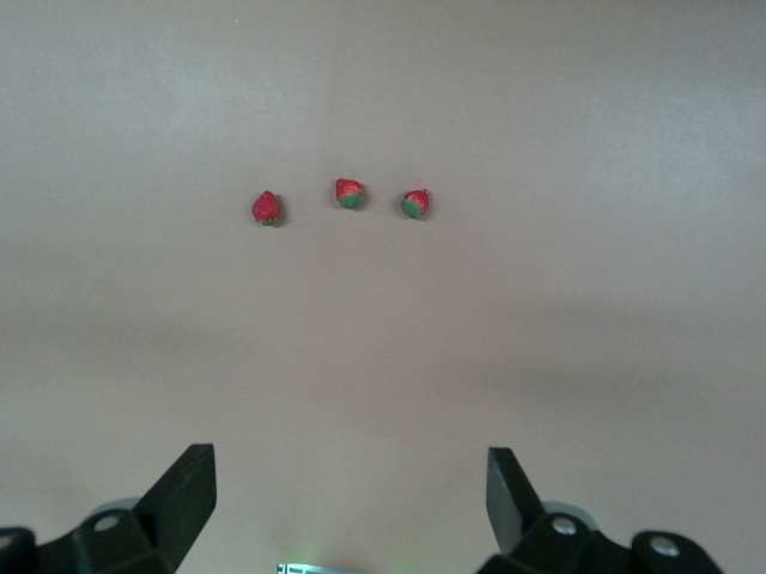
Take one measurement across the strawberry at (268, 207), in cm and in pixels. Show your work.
Actual span ≈ 3.4 cm
Edges: (256, 220), (277, 199)
Span in the image = √((277 − 256)² + (220 − 199)²) = 30 px
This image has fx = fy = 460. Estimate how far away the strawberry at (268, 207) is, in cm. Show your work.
Depth = focal length × actual span / span in the image = 460 × 3.4 / 30 = 52.1 cm
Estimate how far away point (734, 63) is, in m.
0.495
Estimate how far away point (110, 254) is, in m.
0.573
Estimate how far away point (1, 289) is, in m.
0.589
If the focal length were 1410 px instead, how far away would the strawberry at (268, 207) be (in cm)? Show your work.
Depth = focal length × actual span / span in the image = 1410 × 3.4 / 30 = 159.8 cm
